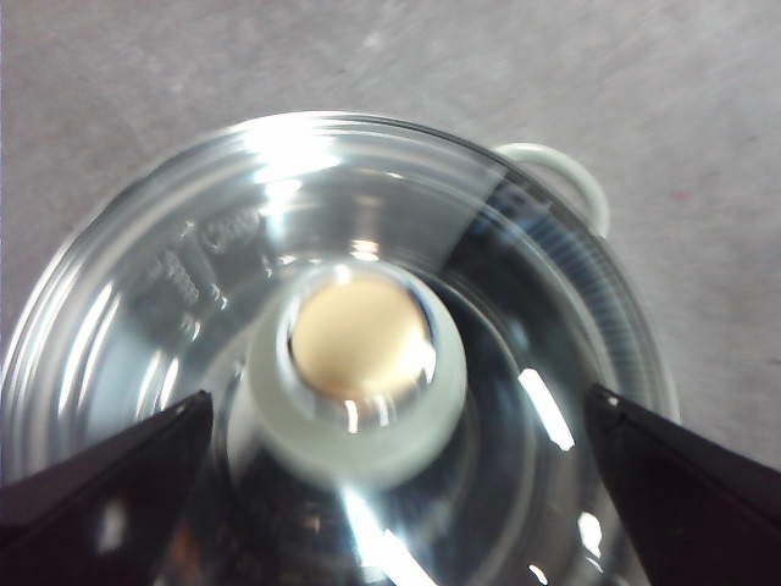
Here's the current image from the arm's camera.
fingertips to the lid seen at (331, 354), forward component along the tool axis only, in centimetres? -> 3 cm along the approach axis.
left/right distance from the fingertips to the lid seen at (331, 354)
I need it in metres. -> Maybe 0.02 m to the left.
